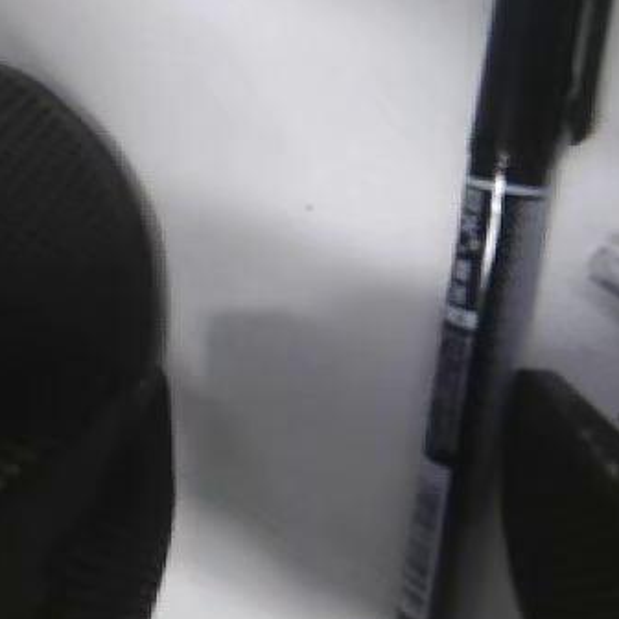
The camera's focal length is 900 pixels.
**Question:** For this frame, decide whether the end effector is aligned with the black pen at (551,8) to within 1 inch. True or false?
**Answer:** False

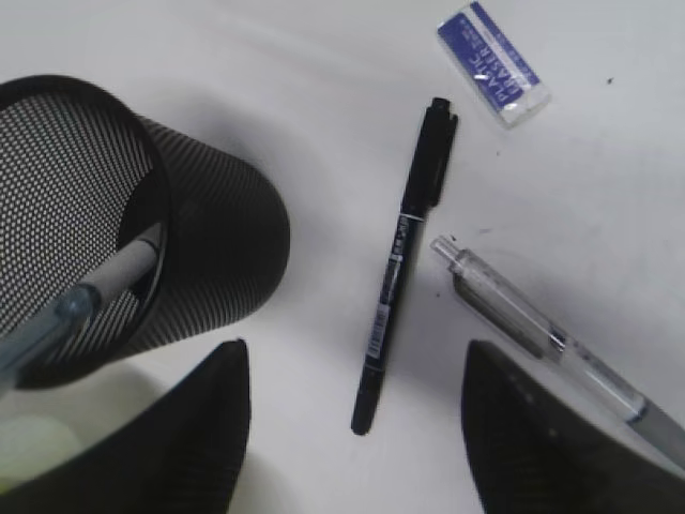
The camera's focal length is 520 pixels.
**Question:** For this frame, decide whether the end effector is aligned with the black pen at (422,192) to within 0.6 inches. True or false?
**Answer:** False

